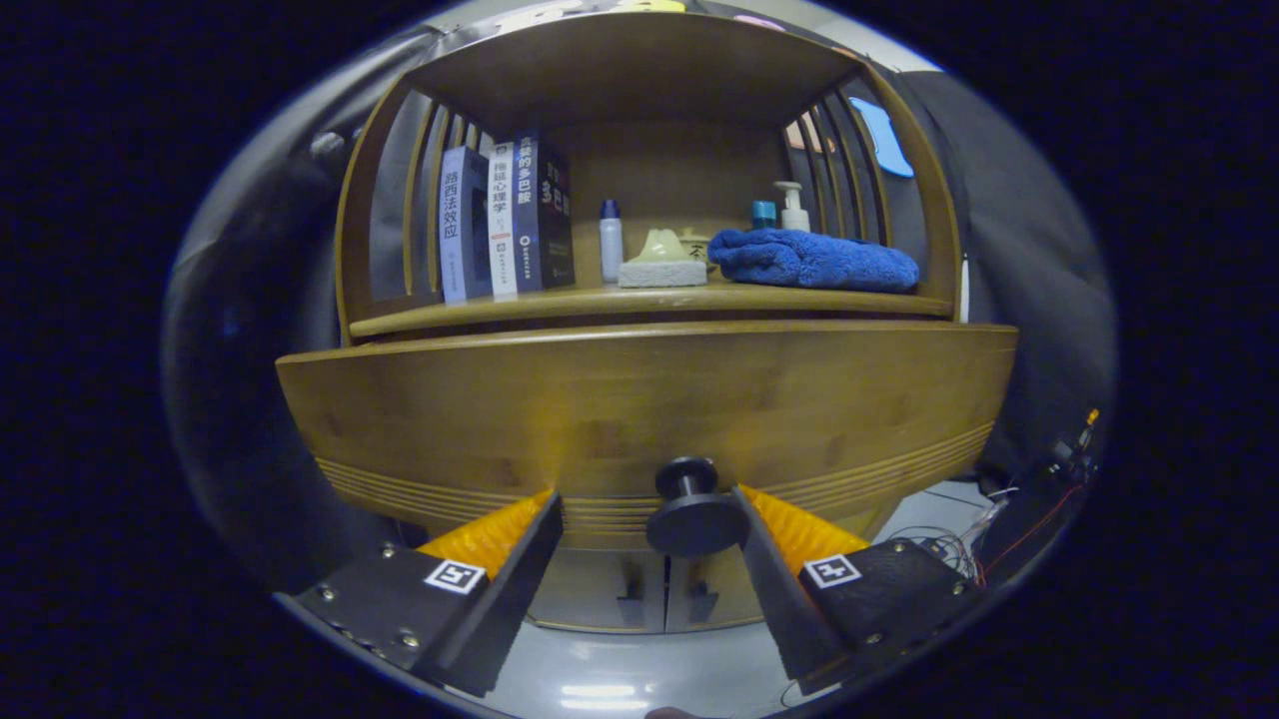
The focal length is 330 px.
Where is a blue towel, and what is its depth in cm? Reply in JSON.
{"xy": [792, 258], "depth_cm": 21.4}
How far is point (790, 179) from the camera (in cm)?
44.6
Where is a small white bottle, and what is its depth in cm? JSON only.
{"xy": [611, 218], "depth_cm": 39.9}
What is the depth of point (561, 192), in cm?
41.3
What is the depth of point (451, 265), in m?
0.33
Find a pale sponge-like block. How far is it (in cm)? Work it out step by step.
Position in the image: (681, 273)
Edges: (618, 275), (706, 272)
Span in the image = sqrt((706 - 618)**2 + (275 - 272)**2) = 88 px
Real span ~ 7.0 cm
Depth = focal length * real span / span in the image = 330 * 7.0 / 88 = 26.2 cm
